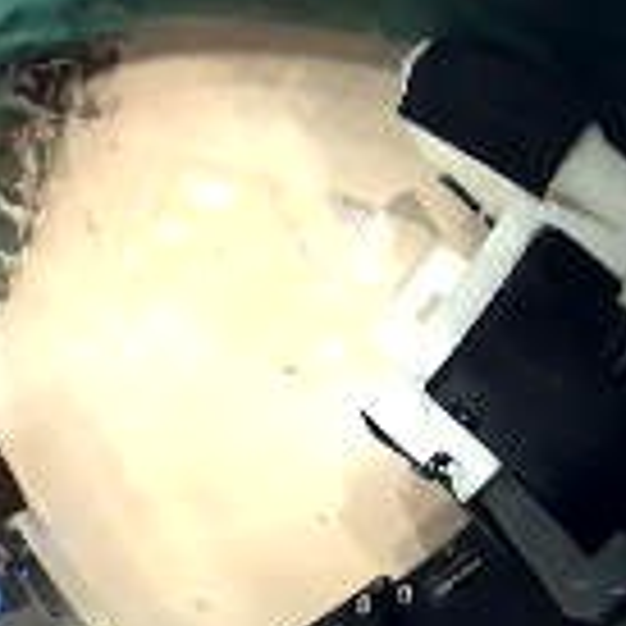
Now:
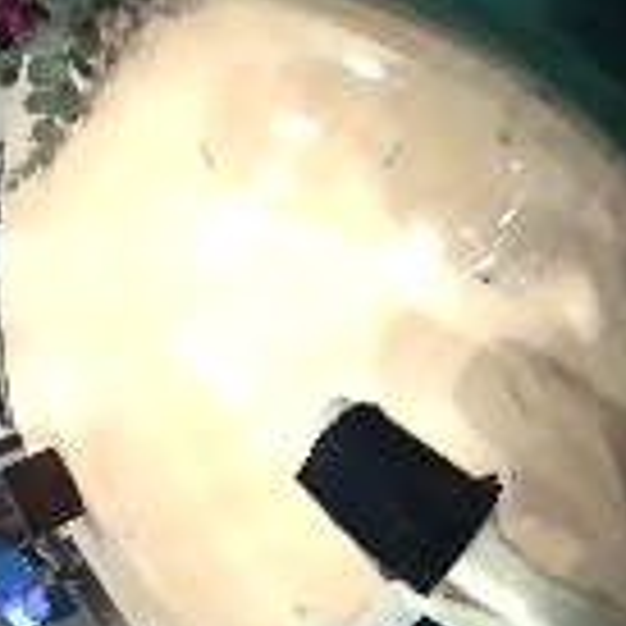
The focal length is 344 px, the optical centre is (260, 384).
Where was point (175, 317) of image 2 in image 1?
[93, 346]
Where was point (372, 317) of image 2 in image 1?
[234, 371]
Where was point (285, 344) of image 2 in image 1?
[175, 383]
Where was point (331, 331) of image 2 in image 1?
[206, 377]
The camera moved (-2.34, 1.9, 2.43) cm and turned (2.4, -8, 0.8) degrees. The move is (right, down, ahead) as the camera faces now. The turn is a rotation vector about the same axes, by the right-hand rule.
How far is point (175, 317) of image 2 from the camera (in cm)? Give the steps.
Same point in image 1: (93, 346)
Lens distortion: too large to triangulate
Depth by eye: about 15.2 cm
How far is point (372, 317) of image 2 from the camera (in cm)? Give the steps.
Same point in image 1: (234, 371)
Lens distortion: small
Without the rotation = (234, 371) rotated by (-2.4, 8, -0.8) degrees = (282, 385)
Disparity in x = 282 - 372 = -90 px
Pixels from centre = 282 - 260 = 22 px
Depth = (focal length * move right - pixels from centre * move ahead) / disparity = (344 * (-2.34) - 22 * 2.43) / (-90) = (-804.96 - 53.46) / (-90) = -858.42 / (-90) = 9.5 cm
